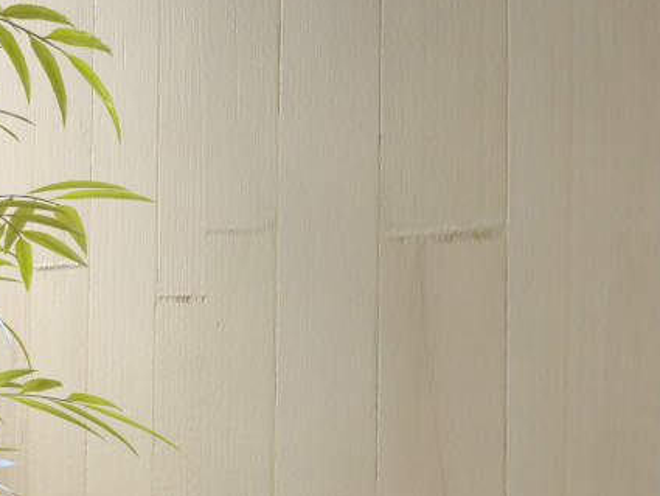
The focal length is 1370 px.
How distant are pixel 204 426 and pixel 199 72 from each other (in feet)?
1.46

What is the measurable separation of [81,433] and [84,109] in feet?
1.52

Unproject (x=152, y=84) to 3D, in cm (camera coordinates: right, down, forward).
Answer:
(-24, -22, 183)

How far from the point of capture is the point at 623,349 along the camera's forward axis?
120 centimetres

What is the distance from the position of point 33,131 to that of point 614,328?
116 centimetres

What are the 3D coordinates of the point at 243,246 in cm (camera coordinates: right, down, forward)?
(-10, 0, 164)

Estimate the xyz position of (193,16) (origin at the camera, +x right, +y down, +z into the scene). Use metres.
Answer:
(-0.17, -0.30, 1.75)

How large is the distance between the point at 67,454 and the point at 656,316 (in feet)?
3.46

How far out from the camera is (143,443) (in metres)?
1.80

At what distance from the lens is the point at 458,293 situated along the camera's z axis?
1354mm

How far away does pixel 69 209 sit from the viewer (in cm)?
164

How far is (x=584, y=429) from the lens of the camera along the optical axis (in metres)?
1.22

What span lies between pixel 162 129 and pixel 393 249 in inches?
19.4

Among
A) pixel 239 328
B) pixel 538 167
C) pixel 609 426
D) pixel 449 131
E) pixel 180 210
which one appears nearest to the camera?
pixel 609 426

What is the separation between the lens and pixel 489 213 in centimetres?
133

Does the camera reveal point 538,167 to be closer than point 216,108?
Yes

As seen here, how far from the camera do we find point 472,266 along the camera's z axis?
1343mm

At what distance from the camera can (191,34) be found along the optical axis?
5.76 feet

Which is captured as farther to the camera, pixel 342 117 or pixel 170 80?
pixel 170 80

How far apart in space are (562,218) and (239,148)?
1.72 feet

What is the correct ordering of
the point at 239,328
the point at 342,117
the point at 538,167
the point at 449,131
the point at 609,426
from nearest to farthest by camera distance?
the point at 609,426
the point at 538,167
the point at 449,131
the point at 342,117
the point at 239,328

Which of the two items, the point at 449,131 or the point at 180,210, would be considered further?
the point at 180,210

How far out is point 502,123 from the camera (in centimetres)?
132
